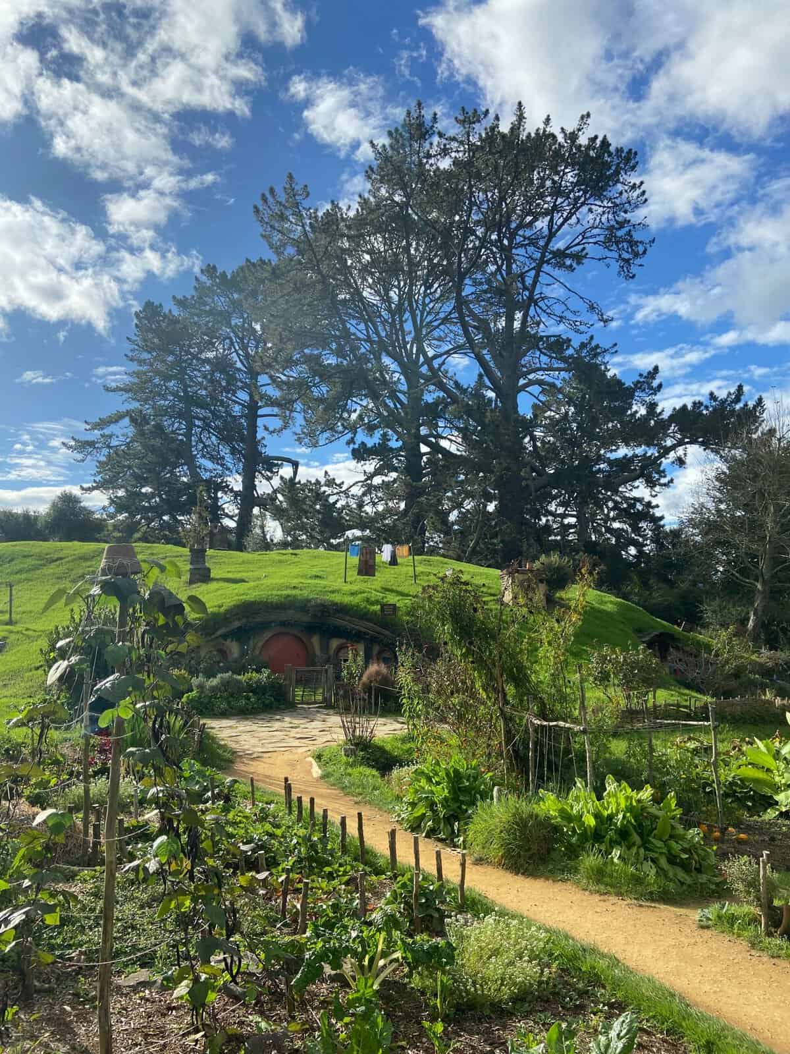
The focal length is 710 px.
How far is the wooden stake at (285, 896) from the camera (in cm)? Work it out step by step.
Edges: (286, 868), (282, 919)
True span ≈ 34.1 cm
Span in the image = √((286 − 282)² + (919 − 868)²) = 51 px
Distance from the camera = focal length × true span ÷ span in the image = 710 × 34.1 ÷ 51 = 474.7 cm
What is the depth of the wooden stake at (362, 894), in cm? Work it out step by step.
Edges: (360, 871), (362, 918)
True span ≈ 30.1 cm
Span in the image = √((362 − 360)² + (918 − 871)²) = 47 px
Distance from the camera = focal length × true span ÷ span in the image = 710 × 30.1 ÷ 47 = 454.7 cm
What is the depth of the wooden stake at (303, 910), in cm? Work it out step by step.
Edges: (305, 879), (301, 934)
True span ≈ 34.7 cm
Span in the image = √((305 − 301)² + (934 − 879)²) = 55 px
Distance from the camera = focal length × true span ÷ span in the image = 710 × 34.7 ÷ 55 = 447.9 cm
